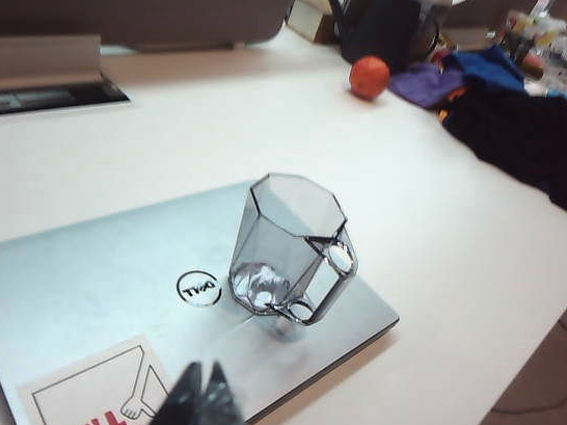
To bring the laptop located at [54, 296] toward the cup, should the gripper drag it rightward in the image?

yes

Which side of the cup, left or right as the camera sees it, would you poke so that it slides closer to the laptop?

right

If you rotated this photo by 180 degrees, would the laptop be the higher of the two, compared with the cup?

yes

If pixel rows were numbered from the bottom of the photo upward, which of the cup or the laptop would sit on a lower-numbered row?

the laptop

